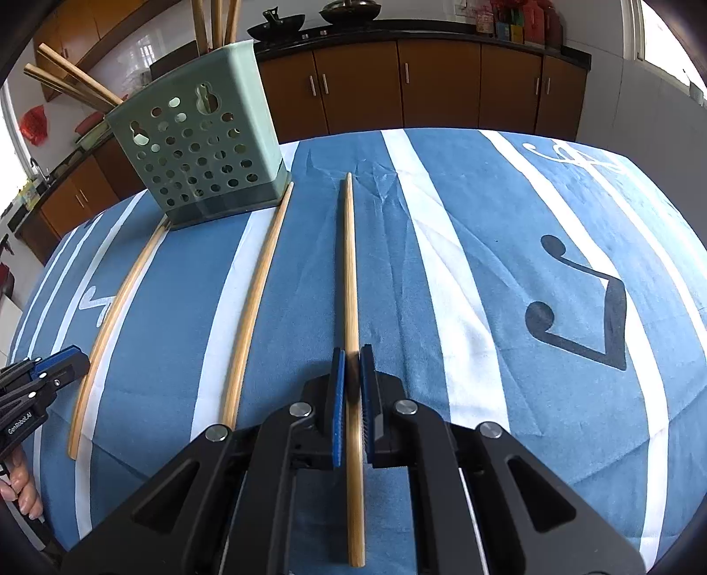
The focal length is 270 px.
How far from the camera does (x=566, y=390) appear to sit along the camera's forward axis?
0.332 feet

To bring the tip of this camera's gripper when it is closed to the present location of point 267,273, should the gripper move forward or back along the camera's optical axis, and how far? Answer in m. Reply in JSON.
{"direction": "forward", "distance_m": 0.044}

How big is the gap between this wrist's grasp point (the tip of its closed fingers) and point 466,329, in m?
0.060

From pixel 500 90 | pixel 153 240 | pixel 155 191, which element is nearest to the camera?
pixel 155 191

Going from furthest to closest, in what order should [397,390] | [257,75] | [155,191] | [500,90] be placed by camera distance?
[500,90] > [155,191] > [257,75] > [397,390]

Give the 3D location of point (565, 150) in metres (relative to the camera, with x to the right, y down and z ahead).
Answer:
(0.297, -0.191, 0.258)

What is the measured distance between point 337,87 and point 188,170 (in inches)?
46.63

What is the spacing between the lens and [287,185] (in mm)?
237

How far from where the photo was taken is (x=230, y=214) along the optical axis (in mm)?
225

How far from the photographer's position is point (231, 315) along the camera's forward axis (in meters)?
0.158

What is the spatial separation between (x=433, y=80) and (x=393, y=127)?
0.334 m

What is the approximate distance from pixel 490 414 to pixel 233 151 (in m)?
0.238

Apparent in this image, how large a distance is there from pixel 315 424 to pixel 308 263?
0.116 meters

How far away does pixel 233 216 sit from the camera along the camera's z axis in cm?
22.6

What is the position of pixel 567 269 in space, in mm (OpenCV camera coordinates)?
(148, -13, 145)

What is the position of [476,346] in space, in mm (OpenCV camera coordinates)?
(62, 30, 126)

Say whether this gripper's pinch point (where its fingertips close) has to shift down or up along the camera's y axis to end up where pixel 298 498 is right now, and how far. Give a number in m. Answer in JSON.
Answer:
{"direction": "down", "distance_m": 0.057}

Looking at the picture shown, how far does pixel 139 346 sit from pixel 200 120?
0.562 feet

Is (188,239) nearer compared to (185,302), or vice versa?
(185,302)

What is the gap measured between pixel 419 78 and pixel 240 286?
1329 millimetres

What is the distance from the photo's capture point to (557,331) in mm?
122

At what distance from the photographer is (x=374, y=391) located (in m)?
0.088

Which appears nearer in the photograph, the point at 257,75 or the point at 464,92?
the point at 257,75

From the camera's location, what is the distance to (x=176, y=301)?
0.172m

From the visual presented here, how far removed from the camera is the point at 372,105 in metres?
1.106

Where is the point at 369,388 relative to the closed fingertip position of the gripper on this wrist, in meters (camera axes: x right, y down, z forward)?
(0.005, -0.002, -0.039)

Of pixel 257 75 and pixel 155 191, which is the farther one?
pixel 155 191
